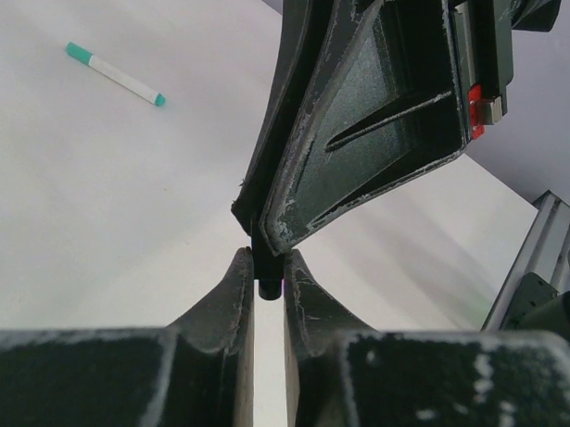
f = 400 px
Q: Distance of point 361,349 relative to point 470,120? (in mm)
A: 132 mm
Q: Of point 361,349 and point 240,360, which one is farther from the camera?
A: Point 240,360
Q: Along the optical axis, what's the offset from point 429,338 to point 470,120? (in mm)
A: 109 mm
